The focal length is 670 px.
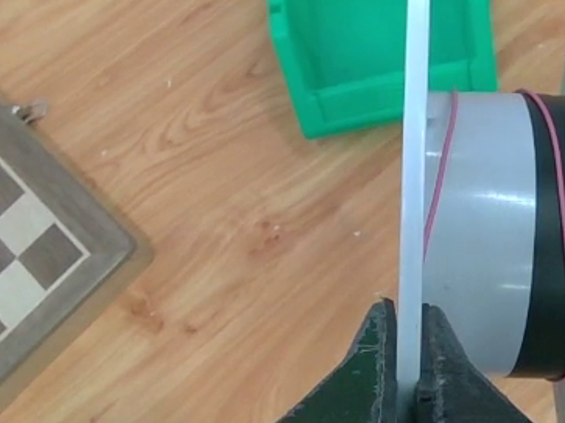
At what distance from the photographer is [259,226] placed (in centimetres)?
43.4

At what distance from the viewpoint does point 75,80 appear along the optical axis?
509 millimetres

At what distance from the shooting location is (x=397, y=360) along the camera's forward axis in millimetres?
102

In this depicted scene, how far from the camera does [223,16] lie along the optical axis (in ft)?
1.62

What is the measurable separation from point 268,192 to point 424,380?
0.35 meters

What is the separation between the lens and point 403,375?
3.80 inches

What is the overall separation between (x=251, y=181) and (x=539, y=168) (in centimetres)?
30.7

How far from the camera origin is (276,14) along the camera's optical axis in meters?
0.39

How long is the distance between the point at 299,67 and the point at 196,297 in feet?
0.50

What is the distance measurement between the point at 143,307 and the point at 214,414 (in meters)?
0.08

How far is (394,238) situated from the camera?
0.41m

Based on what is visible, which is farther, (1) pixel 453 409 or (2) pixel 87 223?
(2) pixel 87 223

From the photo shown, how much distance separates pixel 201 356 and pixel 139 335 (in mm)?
43

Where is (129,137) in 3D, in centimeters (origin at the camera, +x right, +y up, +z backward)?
(-9.9, 4.9, -48.1)

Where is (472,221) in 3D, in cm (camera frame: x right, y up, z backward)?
(4.3, -0.2, -14.9)

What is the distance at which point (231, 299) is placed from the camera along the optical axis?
0.42 meters

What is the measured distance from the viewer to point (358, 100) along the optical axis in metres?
0.40

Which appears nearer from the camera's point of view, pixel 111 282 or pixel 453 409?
pixel 453 409

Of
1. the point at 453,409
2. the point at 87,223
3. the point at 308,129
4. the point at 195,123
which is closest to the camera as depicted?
the point at 453,409

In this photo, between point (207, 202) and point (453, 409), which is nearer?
point (453, 409)

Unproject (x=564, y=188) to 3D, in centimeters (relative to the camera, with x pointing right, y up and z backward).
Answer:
(6.4, 0.5, -14.6)

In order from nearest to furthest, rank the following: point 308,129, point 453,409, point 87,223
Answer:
point 453,409, point 308,129, point 87,223

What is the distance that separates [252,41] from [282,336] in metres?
0.21
